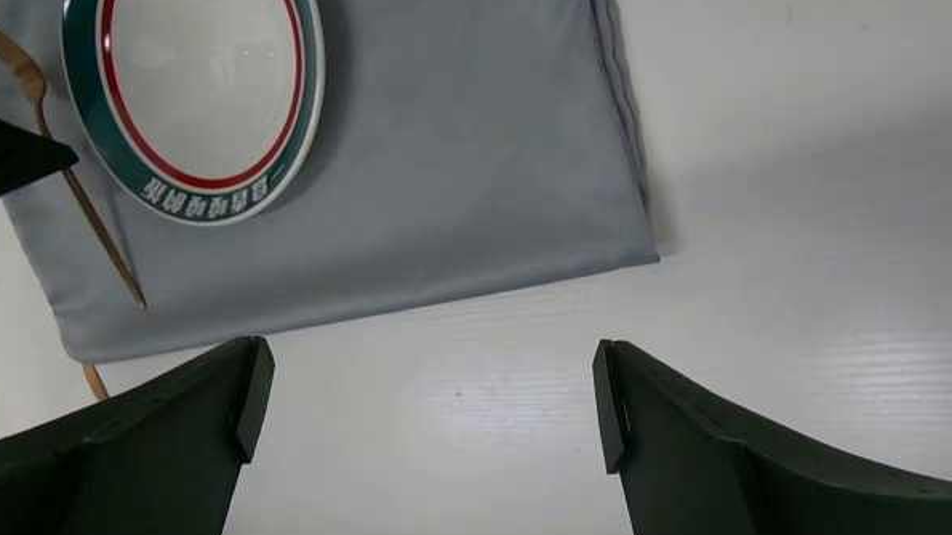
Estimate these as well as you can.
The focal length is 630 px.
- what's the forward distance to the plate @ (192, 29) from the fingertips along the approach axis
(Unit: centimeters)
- Roughly 27.6 cm.
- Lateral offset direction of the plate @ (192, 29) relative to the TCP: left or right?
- Left.
